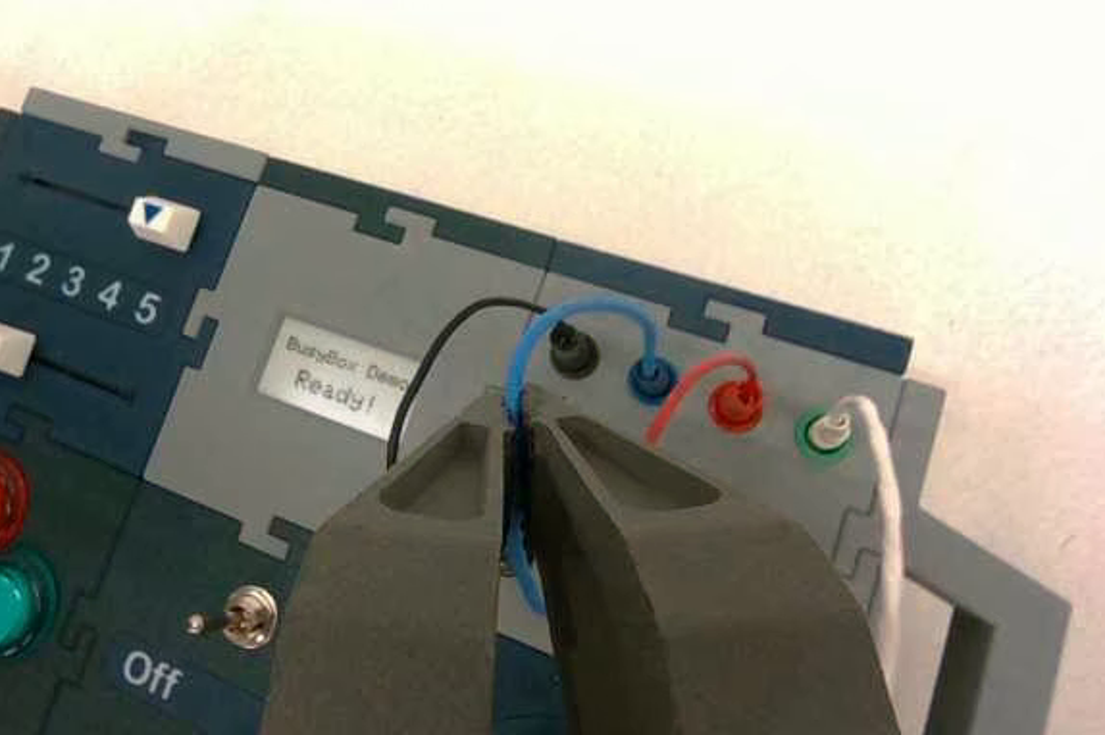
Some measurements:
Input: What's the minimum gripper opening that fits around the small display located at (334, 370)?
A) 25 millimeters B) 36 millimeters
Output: A
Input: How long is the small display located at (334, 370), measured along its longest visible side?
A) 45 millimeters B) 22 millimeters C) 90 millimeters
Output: A
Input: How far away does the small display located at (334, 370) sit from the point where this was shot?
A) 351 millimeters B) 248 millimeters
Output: B
